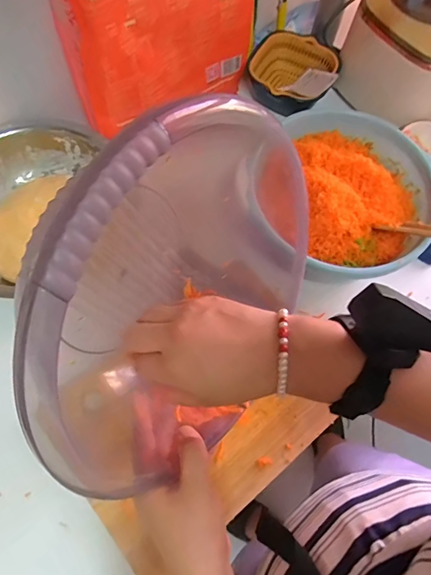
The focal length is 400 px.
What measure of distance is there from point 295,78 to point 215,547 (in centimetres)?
78.3

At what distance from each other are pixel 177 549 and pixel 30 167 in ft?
1.927

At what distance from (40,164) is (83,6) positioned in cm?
25.6

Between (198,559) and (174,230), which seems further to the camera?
(174,230)

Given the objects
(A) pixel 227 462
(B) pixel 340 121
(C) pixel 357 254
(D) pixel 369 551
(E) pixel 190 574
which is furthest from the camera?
(B) pixel 340 121

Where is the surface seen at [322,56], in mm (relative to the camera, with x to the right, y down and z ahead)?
(193, -420, 735)

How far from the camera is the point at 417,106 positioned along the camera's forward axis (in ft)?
2.277

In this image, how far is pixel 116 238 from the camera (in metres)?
0.344

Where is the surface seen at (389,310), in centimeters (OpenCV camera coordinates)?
(11.4, 1.5, 26.6)

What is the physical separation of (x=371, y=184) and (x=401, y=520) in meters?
0.426

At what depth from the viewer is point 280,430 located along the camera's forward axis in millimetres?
520

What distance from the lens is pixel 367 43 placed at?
26.06 inches

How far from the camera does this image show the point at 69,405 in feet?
1.181

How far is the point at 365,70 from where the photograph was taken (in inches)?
27.51

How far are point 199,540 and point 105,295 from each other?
206 millimetres

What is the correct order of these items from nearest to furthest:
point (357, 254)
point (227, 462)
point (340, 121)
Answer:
point (227, 462)
point (357, 254)
point (340, 121)

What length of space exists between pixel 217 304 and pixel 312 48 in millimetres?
638

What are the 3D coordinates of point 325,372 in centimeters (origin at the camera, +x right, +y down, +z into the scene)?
(7.9, 6.2, 29.3)

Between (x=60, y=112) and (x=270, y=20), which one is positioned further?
(x=270, y=20)

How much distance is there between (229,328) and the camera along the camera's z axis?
29.8cm

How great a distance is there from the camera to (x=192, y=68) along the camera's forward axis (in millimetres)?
648

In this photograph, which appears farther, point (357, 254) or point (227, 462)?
point (357, 254)

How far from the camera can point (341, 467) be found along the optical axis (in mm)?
708
